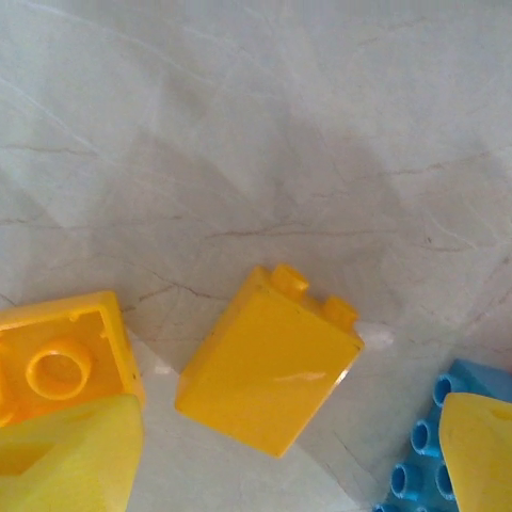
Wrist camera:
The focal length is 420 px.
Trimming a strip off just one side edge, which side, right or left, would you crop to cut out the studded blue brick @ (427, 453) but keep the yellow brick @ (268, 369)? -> right
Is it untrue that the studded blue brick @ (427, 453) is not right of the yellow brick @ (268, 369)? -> yes
